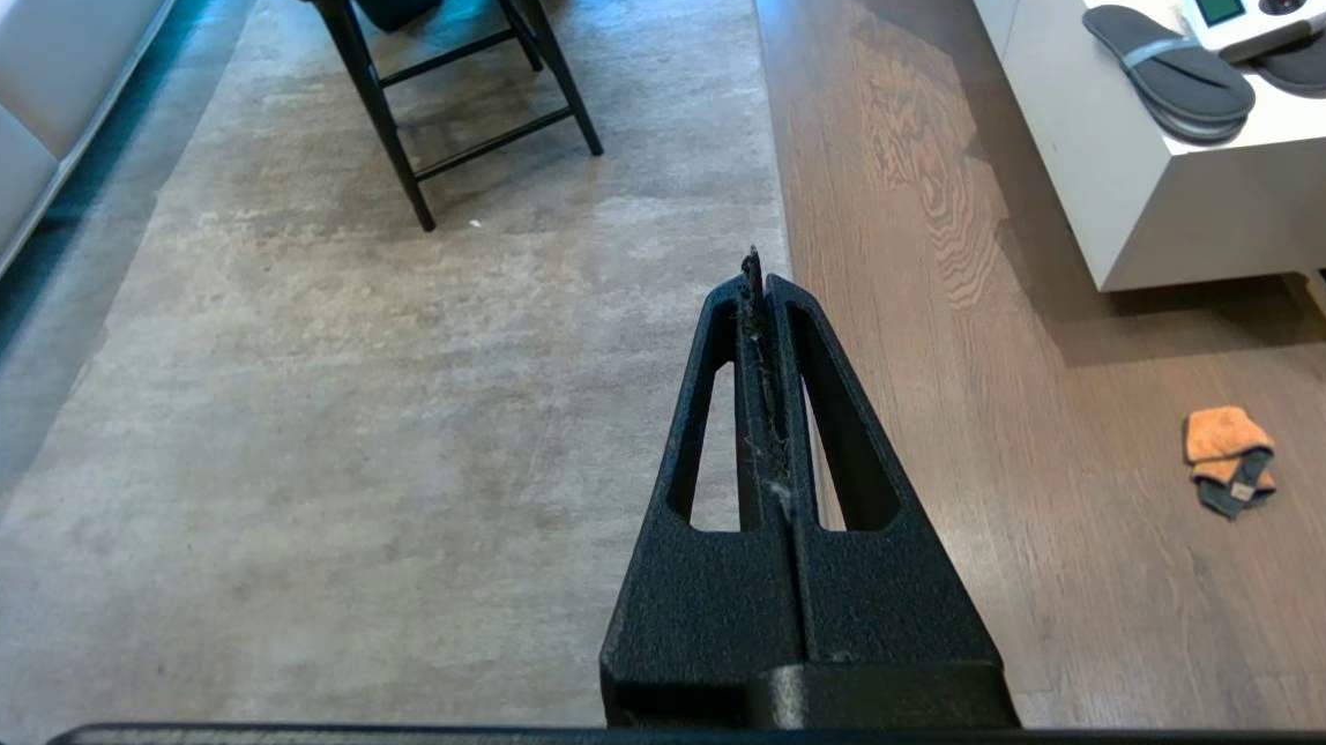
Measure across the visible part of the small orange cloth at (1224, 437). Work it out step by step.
Actual span ≈ 11.0 cm
Opposite edges: (1190, 463), (1249, 419)
Span in pixels = √((1249 − 1190)² + (463 − 419)²) = 74 px
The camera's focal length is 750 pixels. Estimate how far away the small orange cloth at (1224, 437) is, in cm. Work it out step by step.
Depth = focal length × actual span ÷ span in pixels = 750 × 11.0 ÷ 74 = 111.5 cm
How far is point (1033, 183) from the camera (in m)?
1.469
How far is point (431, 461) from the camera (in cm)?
129.3
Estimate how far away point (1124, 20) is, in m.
1.055
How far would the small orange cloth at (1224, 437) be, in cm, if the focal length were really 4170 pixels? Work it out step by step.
Depth = focal length × actual span ÷ span in pixels = 4170 × 11.0 ÷ 74 = 619.9 cm
